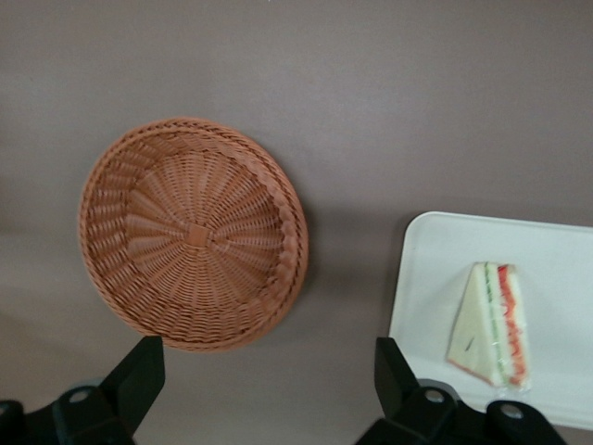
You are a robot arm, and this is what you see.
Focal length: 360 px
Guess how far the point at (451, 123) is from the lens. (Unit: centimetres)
42.6 cm

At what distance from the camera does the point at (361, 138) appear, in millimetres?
441 mm

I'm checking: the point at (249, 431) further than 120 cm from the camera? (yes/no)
No

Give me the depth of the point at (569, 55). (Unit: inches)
15.7 in

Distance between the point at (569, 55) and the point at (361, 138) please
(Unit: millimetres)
242 mm

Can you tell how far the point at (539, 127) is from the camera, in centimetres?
41.5 cm

